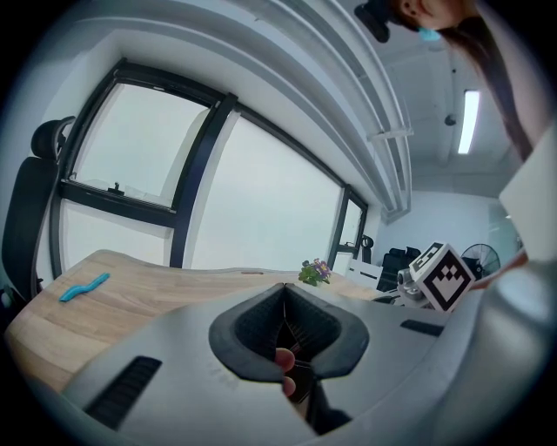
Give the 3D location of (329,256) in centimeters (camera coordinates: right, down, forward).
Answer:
(62.5, 45.5, 161.8)

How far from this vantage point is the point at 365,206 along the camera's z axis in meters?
2.101

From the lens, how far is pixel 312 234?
1428 mm

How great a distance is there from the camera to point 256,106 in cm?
75.2

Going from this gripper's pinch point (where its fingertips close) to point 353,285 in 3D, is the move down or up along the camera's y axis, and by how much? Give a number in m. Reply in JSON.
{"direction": "down", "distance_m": 0.359}

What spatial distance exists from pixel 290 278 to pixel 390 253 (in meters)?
2.496

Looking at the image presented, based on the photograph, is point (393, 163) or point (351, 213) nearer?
point (393, 163)

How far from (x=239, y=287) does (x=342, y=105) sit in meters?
1.331

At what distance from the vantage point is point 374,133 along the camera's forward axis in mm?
882

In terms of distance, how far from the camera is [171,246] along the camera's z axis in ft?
1.960

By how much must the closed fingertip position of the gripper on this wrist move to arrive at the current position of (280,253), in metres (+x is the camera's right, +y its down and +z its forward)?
(-0.013, 0.237, 1.079)

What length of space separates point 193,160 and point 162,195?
0.280 m

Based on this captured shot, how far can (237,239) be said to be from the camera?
0.933 metres

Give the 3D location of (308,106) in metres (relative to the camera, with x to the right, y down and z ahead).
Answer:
(0.192, -0.812, 0.741)

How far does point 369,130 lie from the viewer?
872mm

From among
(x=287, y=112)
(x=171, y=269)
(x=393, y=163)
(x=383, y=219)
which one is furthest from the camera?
(x=383, y=219)

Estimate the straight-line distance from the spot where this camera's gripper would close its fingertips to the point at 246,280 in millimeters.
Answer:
481

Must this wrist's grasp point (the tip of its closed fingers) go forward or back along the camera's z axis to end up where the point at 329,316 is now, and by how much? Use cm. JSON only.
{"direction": "back", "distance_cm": 5.2}

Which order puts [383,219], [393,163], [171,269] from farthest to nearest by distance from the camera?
[383,219] → [393,163] → [171,269]

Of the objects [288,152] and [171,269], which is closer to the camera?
[171,269]

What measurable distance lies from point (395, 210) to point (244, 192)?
3.247 meters

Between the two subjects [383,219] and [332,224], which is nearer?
[332,224]

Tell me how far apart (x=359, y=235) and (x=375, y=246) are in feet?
1.592

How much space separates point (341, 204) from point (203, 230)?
158.2cm

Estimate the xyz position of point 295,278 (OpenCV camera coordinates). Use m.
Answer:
(0.078, 0.314, 0.689)

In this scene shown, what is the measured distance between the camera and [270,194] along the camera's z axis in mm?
1046

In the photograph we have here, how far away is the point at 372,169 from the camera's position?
1.438 metres
